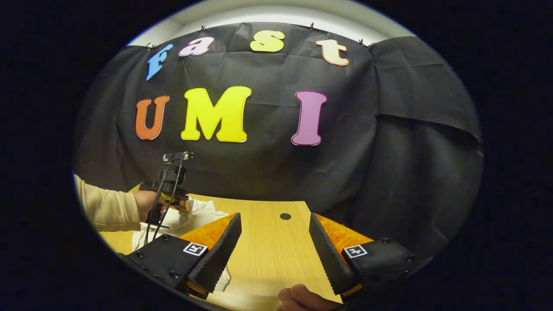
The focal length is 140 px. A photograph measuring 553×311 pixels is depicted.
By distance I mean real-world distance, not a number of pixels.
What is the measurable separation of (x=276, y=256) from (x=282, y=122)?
0.695 metres

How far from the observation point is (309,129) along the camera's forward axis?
0.733m

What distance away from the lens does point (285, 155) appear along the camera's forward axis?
2.502 ft

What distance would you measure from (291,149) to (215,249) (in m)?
0.710

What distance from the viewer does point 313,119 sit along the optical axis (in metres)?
0.721

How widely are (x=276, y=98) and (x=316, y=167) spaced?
0.511m

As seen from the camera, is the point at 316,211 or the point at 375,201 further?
the point at 316,211

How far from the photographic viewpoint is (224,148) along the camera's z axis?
0.702 m

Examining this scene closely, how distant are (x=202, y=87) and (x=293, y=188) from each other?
885 millimetres

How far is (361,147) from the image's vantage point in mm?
762

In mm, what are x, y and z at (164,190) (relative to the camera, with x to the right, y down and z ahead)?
(-305, 96, 272)

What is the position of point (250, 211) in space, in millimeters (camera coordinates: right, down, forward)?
(-139, 302, 656)

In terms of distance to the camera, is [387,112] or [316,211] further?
[316,211]

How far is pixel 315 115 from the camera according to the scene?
716 millimetres

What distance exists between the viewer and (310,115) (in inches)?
28.08

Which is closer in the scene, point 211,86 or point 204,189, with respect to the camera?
point 211,86

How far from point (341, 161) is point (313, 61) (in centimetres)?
76.2

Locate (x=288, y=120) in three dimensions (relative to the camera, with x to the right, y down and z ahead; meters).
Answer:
(0.059, -0.233, 0.712)

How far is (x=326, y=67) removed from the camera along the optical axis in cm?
65.8

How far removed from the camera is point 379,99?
682 millimetres

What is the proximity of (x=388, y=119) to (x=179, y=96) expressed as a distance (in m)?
1.280
